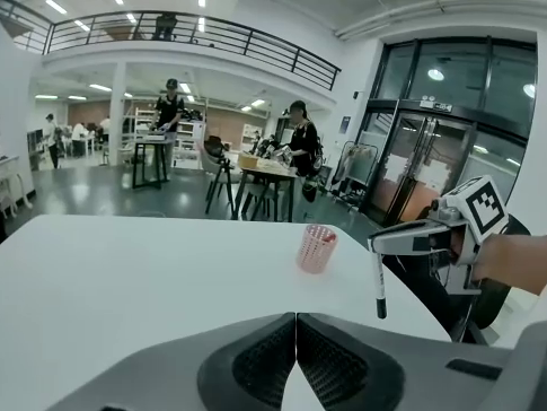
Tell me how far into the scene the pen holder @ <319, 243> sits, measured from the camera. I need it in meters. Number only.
0.380
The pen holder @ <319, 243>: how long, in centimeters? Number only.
12.4
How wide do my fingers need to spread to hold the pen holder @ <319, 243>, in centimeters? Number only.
7.5
